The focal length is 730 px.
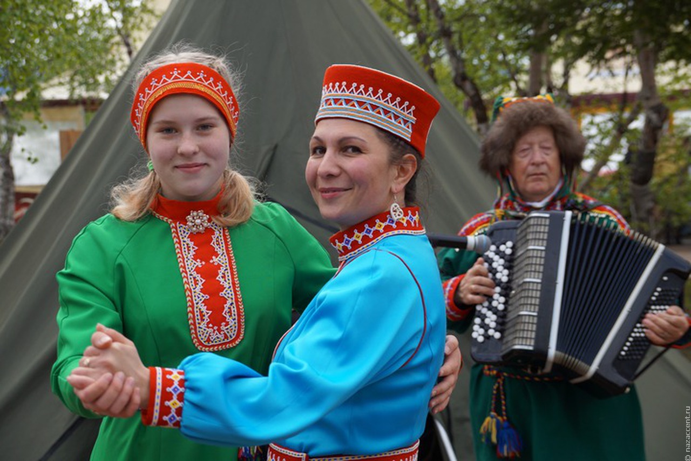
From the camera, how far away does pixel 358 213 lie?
1.73 m

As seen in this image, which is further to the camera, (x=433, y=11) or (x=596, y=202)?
(x=433, y=11)

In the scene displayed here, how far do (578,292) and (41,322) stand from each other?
237 cm

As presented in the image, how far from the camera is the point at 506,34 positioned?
7.91 meters

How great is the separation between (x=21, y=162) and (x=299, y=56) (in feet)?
52.5

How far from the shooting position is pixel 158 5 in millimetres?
20953

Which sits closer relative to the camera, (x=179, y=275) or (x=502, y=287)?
(x=179, y=275)

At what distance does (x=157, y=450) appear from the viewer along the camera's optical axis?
2.02 m

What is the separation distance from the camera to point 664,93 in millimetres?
10703

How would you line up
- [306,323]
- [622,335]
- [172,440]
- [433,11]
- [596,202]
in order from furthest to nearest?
[433,11] → [596,202] → [622,335] → [172,440] → [306,323]

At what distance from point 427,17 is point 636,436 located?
20.9 feet

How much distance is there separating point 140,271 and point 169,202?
23 cm

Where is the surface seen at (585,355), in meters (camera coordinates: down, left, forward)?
(0.48, -0.92, 2.79)

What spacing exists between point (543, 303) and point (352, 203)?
1343 millimetres

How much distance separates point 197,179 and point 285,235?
0.34m

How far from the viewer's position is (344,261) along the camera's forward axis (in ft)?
5.87

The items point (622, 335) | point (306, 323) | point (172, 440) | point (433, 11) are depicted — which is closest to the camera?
point (306, 323)

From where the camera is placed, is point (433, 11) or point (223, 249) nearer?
point (223, 249)

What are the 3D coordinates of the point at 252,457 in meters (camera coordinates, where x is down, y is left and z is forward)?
(0.66, 0.27, 2.13)

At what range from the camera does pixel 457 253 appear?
3447 millimetres

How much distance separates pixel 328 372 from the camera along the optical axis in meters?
1.44

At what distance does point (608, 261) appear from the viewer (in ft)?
9.53

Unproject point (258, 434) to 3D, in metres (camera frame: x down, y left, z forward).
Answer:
(0.39, 0.17, 1.40)
